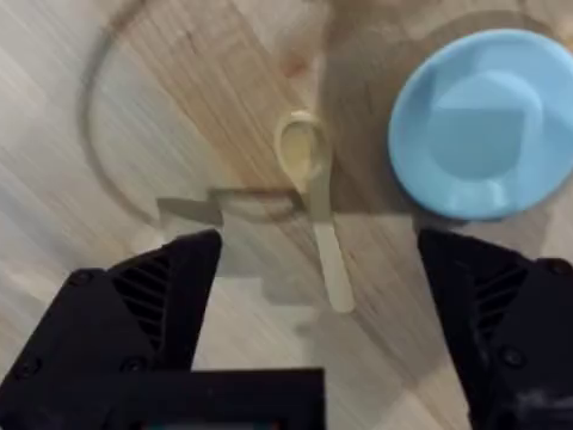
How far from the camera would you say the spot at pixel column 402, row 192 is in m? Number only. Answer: 0.200
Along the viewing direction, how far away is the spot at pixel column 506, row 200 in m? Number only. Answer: 0.186
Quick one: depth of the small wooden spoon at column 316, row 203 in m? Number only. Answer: 0.205
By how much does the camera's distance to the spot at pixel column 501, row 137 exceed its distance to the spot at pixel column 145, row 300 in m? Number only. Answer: 0.031
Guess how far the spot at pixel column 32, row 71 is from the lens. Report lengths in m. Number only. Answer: 0.191
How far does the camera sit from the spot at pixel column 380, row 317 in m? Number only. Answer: 0.239
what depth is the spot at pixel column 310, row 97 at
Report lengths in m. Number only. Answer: 0.183
